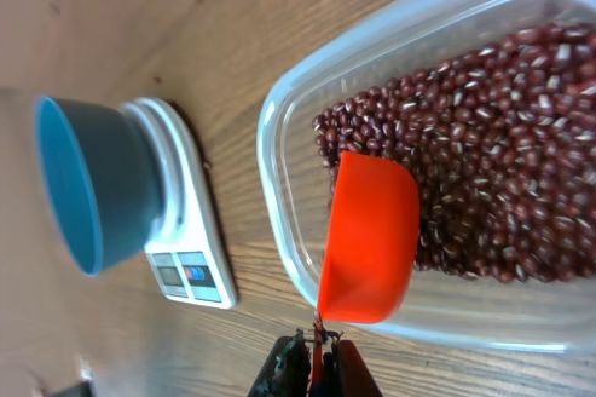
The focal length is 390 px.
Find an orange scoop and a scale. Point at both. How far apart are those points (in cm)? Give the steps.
Orange scoop: pixel (375, 207), depth ≈ 12.7 cm
Scale: pixel (184, 252), depth ≈ 39.9 cm
Offset in the image plane ≈ 16.7 cm
Depth offset = 39.9 − 12.7 = 27.2 cm
Total distance = √(offset in the image plane² + depth offset²) = √(16.7² + 27.2²) = 31.9 cm
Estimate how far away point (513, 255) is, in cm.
15.1
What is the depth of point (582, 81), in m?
0.125
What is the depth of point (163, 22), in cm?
37.4
